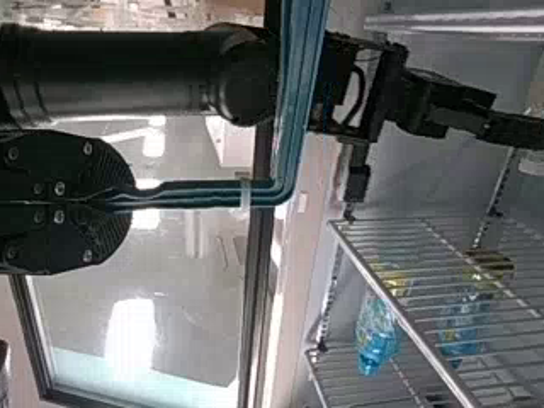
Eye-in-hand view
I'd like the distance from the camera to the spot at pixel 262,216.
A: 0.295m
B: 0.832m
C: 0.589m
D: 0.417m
C
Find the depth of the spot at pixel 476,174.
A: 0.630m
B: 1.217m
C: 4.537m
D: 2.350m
A
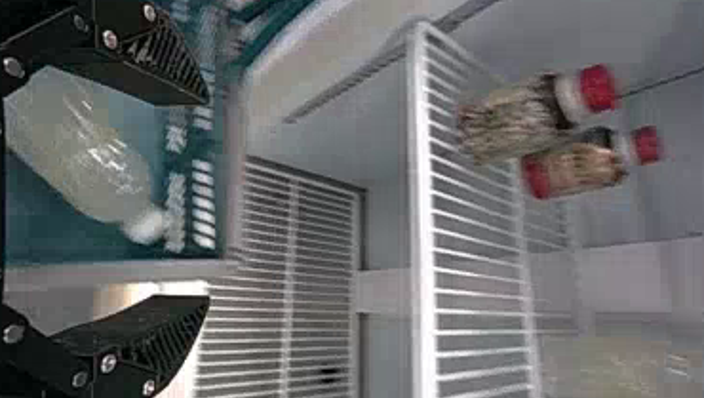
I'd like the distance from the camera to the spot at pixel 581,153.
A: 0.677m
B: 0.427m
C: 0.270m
B
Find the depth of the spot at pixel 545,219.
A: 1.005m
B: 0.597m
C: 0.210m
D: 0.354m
B
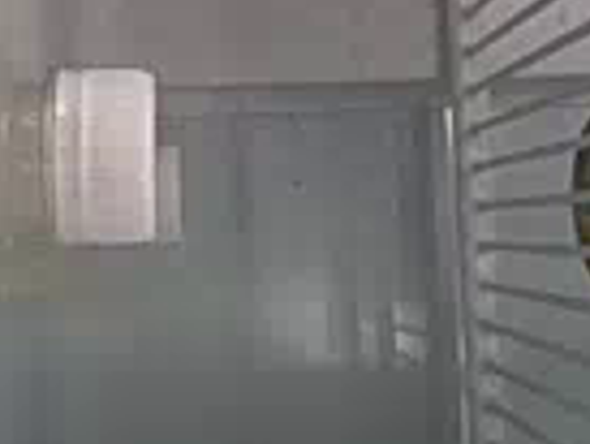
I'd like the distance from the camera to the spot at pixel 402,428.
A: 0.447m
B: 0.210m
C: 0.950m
A
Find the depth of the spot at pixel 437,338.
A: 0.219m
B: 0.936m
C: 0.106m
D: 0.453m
D
